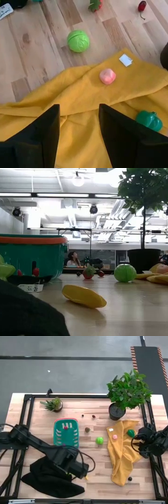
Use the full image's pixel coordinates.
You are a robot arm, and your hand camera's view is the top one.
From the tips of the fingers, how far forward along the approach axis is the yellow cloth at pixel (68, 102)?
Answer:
18.5cm forward.
